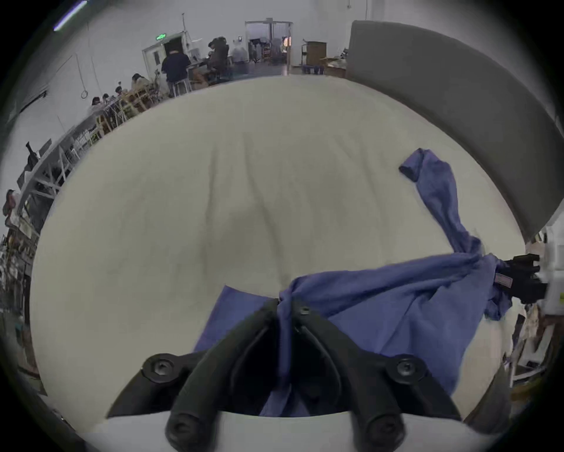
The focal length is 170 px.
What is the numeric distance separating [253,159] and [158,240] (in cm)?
18.0

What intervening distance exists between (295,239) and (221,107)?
49.4 centimetres

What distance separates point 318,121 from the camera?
327mm

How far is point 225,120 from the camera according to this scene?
13.49 inches

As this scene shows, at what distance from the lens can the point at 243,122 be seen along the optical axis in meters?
0.325

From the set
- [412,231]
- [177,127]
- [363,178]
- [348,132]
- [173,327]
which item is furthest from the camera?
[177,127]

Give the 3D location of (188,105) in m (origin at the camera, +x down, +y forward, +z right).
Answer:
(-0.480, 0.483, -0.372)

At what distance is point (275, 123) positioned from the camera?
0.316m

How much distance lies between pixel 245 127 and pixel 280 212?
23.7 cm

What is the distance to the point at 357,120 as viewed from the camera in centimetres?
34.5

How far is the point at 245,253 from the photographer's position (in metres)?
0.163

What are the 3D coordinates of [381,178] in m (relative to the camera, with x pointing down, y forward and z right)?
(-0.074, 0.223, 0.152)

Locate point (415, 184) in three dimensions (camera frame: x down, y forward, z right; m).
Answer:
(-0.072, 0.222, 0.228)

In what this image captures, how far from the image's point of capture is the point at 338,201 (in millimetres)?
198

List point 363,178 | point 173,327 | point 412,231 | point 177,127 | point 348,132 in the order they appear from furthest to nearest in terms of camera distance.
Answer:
point 177,127
point 348,132
point 363,178
point 412,231
point 173,327

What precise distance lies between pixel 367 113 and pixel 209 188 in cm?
50.1

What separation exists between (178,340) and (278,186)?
0.685 ft

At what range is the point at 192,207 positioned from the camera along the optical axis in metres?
0.195

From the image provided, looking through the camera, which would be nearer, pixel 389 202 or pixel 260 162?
pixel 389 202

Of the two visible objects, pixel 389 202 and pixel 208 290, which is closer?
pixel 208 290

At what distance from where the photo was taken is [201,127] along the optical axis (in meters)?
0.330

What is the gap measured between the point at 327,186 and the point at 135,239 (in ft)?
0.891

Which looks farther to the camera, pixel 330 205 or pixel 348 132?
pixel 348 132
